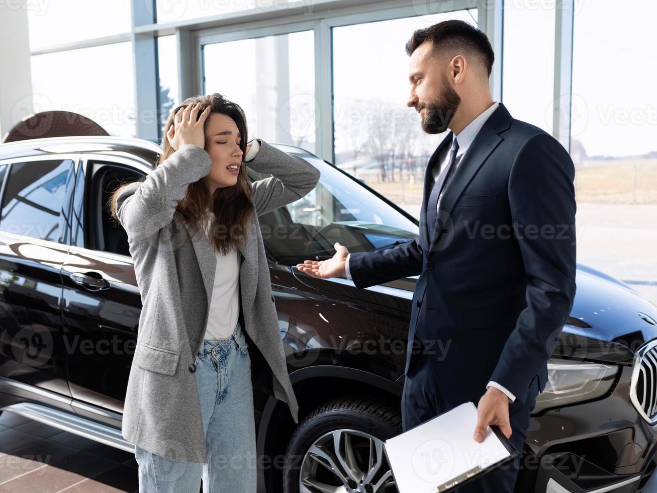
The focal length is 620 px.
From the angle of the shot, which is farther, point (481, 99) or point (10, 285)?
point (10, 285)

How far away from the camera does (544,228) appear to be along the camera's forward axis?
1.35 m

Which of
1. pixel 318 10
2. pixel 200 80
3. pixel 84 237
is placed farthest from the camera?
pixel 200 80

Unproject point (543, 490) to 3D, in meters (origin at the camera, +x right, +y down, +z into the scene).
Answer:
(0.62, 0.70, 1.78)

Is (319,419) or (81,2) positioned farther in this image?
(81,2)

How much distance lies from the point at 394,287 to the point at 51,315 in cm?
152

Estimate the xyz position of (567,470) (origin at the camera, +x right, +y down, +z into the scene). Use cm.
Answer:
(69, 64, 179)

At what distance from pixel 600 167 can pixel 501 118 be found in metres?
3.32

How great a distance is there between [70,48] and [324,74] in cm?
352

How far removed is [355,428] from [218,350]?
1.89 ft

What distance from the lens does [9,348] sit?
9.44ft

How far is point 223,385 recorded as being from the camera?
5.70ft

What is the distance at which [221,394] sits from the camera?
1739mm

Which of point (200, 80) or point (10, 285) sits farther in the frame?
point (200, 80)

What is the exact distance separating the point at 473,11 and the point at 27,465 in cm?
433

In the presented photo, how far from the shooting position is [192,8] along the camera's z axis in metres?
6.25

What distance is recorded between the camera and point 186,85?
6.50 meters

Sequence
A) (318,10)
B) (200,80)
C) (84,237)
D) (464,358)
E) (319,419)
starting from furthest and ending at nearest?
(200,80), (318,10), (84,237), (319,419), (464,358)

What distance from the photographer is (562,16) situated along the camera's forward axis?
423 centimetres

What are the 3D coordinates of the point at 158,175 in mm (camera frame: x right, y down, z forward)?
(-422, -177, 1552)

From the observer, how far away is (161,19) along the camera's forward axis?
6466 millimetres

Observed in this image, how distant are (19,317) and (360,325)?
1678 mm

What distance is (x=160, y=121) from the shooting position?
22.1ft
